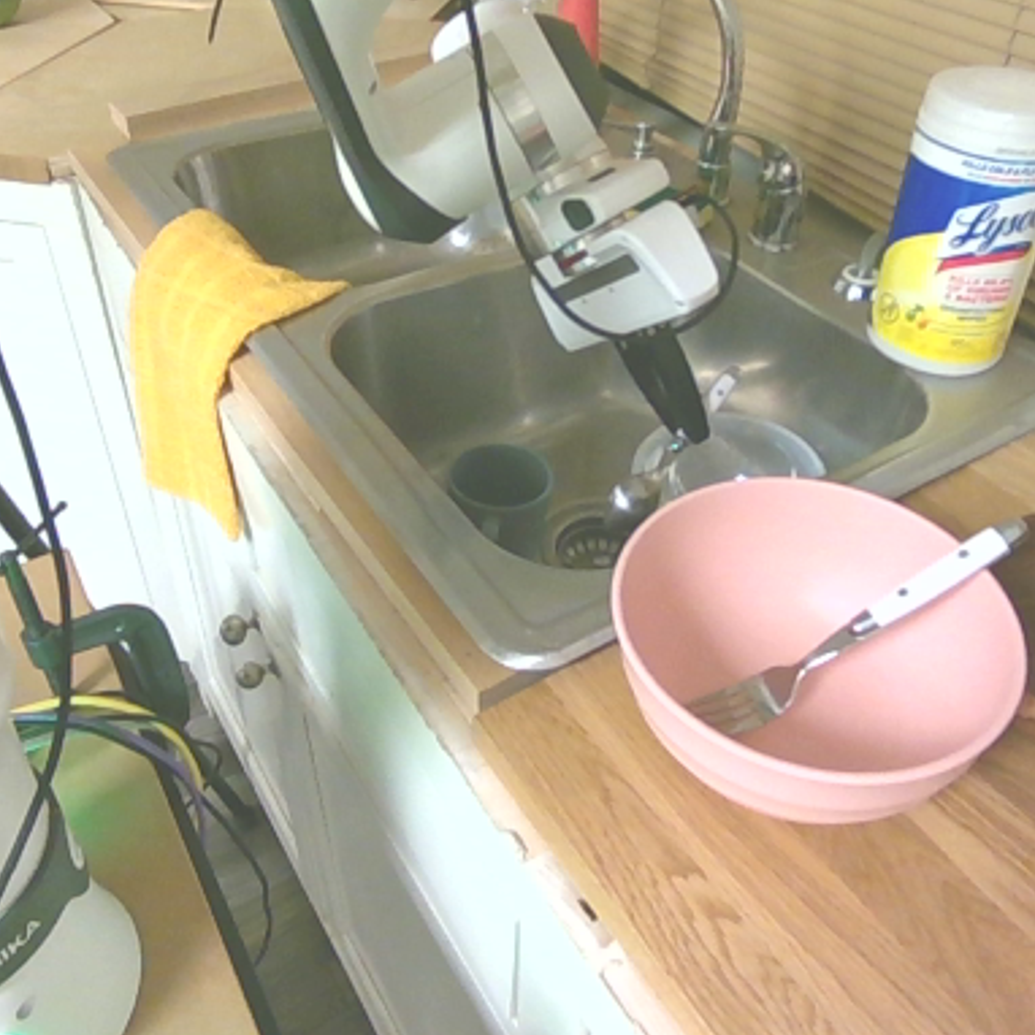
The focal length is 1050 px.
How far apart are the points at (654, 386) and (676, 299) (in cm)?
11.4
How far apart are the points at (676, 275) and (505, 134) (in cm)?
14.8
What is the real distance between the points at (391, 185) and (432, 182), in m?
0.026
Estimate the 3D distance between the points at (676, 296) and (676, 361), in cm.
9.6
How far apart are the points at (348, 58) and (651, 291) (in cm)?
26.8
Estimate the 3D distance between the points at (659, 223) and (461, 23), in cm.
19.5
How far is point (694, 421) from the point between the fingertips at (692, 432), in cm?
1.3
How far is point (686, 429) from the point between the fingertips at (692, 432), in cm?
1.5
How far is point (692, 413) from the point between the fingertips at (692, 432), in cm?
1.9
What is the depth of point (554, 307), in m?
0.854
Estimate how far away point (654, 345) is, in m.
0.780
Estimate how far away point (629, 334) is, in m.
0.792
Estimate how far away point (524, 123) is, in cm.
65.0
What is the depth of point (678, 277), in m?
0.701
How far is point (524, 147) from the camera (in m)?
0.660
